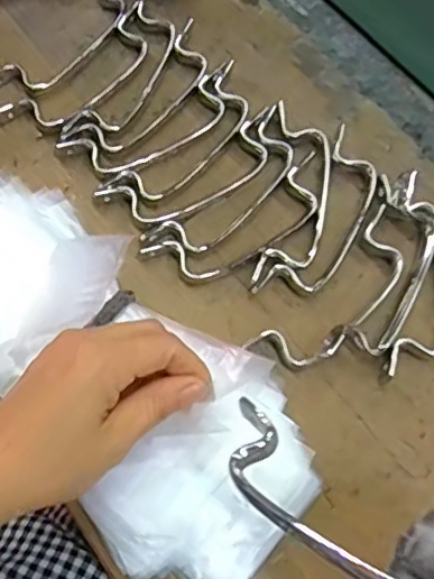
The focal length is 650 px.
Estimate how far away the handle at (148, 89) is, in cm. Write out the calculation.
Edge pixels: (192, 18), (99, 143)
Physical size ≈ 10.8 cm
Size in pixels = √((192 - 99)² + (143 - 18)²) = 156 px
Depth = focal length × physical size / size in pixels = 650 × 10.8 / 156 = 45.0 cm
